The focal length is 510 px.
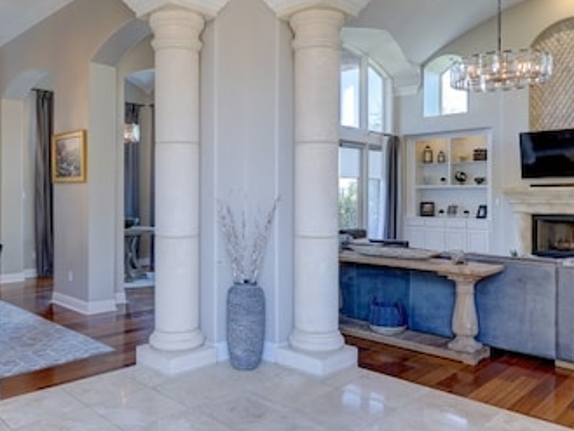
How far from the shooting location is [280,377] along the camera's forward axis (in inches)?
147

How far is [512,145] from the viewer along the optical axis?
31.2ft

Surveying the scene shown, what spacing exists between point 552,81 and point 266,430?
28.7ft

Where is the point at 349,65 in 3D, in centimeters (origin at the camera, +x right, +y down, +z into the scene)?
(116, -289, 983)

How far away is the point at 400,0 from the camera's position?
25.6ft

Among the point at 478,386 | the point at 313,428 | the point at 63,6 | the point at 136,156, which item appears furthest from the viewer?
the point at 136,156

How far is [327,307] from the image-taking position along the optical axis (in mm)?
3977

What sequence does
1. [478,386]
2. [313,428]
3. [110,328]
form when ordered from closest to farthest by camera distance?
[313,428], [478,386], [110,328]

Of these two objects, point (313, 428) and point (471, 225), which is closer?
point (313, 428)

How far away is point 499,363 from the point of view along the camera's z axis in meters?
4.25

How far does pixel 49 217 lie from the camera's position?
26.1 feet

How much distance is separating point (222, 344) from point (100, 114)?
3.18 meters

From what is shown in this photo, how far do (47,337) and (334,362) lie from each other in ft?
8.70

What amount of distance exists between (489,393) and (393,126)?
25.7 ft

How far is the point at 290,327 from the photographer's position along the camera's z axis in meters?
4.14

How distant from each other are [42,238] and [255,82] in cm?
540

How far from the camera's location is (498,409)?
11.0ft

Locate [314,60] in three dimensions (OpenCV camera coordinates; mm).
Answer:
(198, -1181, 3866)

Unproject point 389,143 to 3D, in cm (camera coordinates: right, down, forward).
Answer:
(206, -148, 1061)

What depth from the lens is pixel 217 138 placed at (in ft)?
13.2

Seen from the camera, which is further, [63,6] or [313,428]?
[63,6]

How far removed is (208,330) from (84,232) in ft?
7.97

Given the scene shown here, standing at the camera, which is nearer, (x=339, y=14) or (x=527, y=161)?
(x=339, y=14)
